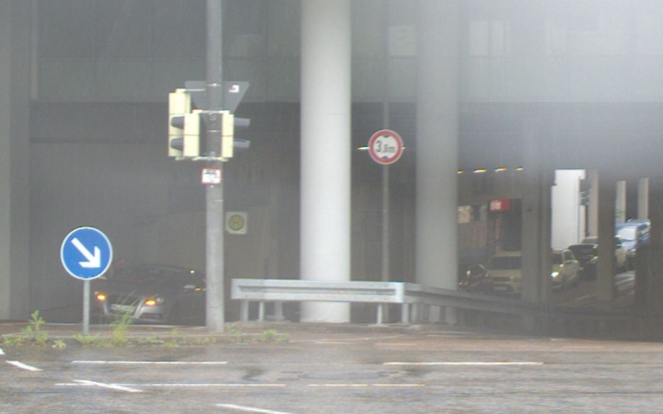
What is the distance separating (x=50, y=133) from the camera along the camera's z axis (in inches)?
1939

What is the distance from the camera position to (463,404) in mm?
17412

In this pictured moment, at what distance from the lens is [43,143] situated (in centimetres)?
4908

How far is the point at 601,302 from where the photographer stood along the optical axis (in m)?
57.9

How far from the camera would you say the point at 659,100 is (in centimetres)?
4783

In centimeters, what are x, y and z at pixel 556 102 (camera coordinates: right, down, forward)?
(498, -230, 5398)

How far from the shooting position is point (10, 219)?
48.6 meters

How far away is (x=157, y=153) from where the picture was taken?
187 feet

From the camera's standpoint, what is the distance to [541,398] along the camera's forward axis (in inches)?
705

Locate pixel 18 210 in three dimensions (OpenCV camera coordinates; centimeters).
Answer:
(-625, 7, 4855)

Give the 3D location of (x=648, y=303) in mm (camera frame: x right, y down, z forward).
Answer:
(8492, 2568, 65268)

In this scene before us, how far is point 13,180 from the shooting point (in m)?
48.5

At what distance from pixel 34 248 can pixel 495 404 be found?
105 ft
